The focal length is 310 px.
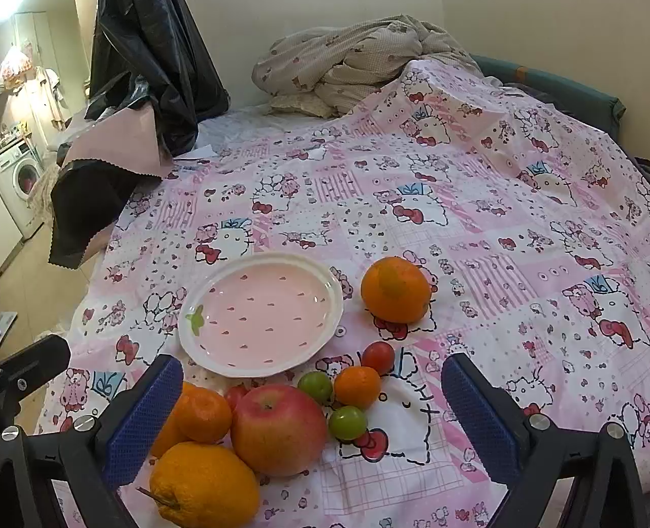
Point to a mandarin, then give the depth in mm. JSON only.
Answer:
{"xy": [203, 414], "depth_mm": 204}

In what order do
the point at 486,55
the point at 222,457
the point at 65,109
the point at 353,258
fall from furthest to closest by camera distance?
the point at 65,109
the point at 486,55
the point at 353,258
the point at 222,457

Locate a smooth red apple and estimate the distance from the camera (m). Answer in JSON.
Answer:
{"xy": [279, 429], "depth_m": 0.207}

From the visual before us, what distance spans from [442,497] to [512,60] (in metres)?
1.525

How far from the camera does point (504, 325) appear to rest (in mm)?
310

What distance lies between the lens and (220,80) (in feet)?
4.555

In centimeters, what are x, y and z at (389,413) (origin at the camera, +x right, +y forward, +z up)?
(6.3, 27.0, -14.1)

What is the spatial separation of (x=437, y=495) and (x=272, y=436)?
14.4 cm

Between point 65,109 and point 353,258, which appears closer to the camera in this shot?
point 353,258

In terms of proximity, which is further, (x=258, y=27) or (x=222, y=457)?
(x=258, y=27)

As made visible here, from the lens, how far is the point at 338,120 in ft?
3.100

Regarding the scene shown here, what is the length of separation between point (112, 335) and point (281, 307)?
0.804 ft

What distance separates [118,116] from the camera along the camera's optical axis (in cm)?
62.2

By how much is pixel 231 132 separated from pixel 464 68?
896 millimetres

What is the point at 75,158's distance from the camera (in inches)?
17.15

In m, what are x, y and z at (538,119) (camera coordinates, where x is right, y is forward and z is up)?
(0.521, 0.569, 0.349)

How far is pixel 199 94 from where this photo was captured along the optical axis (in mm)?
1262

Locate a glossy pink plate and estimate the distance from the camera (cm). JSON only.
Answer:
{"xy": [261, 315], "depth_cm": 38.4}

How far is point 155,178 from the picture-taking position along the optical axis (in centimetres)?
66.9

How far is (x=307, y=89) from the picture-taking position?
1073 mm
